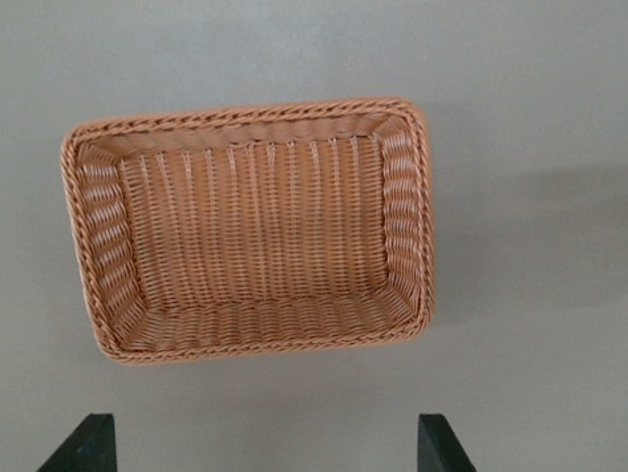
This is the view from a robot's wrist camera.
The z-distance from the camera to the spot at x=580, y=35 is 532 millimetres.
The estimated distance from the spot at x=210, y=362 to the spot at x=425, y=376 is 250 millimetres.
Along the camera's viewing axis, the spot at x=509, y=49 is 530 millimetres out.
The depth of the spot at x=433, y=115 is 540 millimetres.
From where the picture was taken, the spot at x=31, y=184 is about 525 millimetres away.
